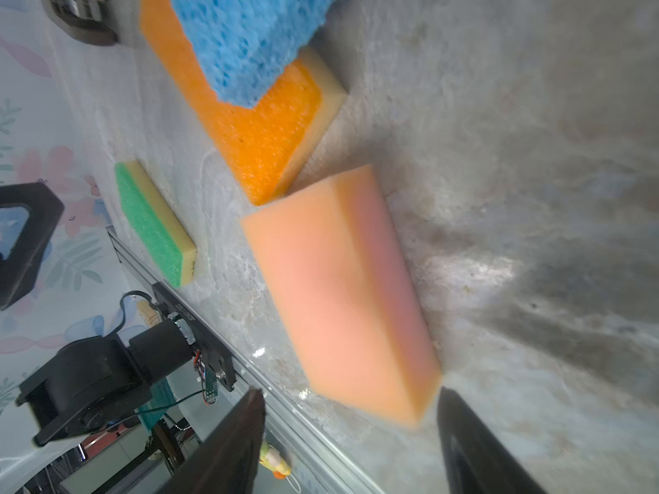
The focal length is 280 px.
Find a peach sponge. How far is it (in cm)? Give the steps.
Location: (340, 290)
Edge pixels: (303, 188), (395, 421)
Size in pixels = √((395 − 303)² + (421 − 188)²) = 251 px
Physical size ≈ 9.9 cm
Distance = focal length × physical size / size in pixels = 280 × 9.9 / 251 = 11.0 cm
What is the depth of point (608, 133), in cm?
7.0
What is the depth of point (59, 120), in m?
0.438
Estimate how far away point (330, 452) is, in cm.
25.3
